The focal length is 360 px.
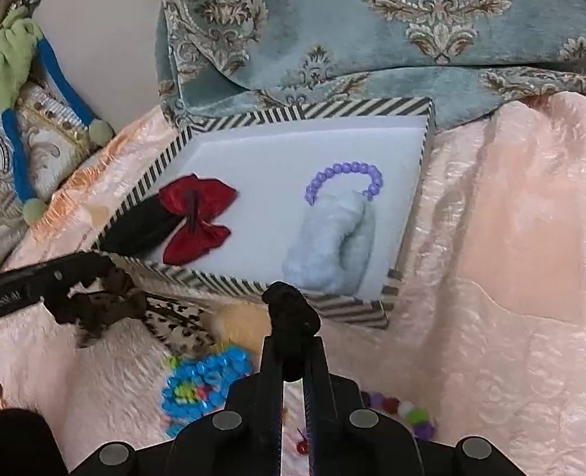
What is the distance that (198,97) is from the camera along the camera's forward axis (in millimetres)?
538

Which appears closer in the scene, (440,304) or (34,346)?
(440,304)

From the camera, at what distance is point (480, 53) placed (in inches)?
13.02

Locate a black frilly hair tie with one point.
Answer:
(290, 309)

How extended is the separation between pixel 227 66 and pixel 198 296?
37.1cm

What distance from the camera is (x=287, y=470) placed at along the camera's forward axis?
0.17 m

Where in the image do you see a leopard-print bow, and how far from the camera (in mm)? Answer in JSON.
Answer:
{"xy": [175, 327], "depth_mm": 241}

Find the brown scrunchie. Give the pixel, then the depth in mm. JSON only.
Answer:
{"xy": [99, 303], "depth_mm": 231}

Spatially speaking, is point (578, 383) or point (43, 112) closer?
point (578, 383)

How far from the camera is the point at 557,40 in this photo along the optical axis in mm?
272

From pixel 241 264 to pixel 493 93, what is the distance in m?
0.31

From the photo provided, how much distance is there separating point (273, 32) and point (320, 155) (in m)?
0.22

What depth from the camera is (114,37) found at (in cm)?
61.9

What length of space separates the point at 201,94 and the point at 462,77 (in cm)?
38.6

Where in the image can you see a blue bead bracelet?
(198, 379)

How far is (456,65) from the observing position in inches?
14.22

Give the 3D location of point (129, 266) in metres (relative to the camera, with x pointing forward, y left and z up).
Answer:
(0.335, 0.163, -0.027)

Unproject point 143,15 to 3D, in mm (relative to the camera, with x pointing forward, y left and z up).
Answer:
(557, 279, 429)

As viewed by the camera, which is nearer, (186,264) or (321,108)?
(186,264)

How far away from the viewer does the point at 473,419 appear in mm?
159

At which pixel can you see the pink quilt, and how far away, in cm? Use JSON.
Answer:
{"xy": [575, 309], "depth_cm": 17.1}

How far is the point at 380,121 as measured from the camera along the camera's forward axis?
1.170 ft
